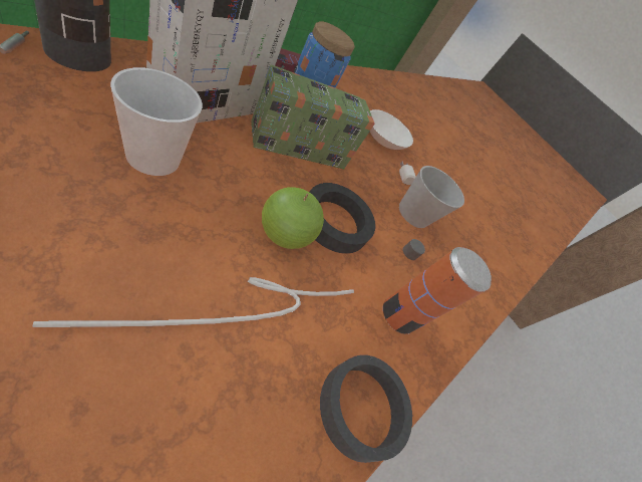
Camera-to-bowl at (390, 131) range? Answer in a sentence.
The picture puts the bowl at (390, 131) at a depth of 0.725 metres.

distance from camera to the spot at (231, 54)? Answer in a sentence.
The spot at (231, 54) appears at a camera distance of 0.423 metres.

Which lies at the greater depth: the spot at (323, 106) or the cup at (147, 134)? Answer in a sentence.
Of the spot at (323, 106) and the cup at (147, 134), the one sitting further away is the spot at (323, 106).

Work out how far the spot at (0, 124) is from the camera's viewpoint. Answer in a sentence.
The spot at (0, 124) lies at roughly 0.344 metres from the camera.

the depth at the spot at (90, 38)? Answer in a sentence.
The picture puts the spot at (90, 38) at a depth of 0.411 metres.

